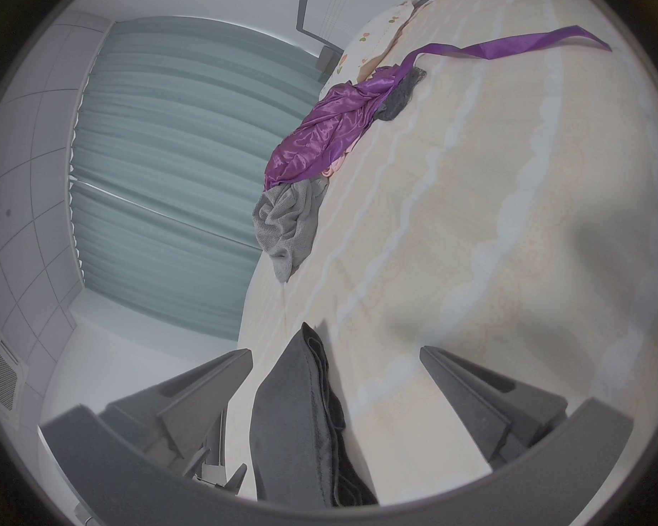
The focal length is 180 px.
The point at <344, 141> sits 30.9 cm from the camera.
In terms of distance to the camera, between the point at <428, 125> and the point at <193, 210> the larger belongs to the point at <193, 210>.
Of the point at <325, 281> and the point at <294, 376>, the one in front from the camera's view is the point at <294, 376>.
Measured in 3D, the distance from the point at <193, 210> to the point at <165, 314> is 155.0 cm.
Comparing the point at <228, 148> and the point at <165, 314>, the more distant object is the point at <165, 314>.
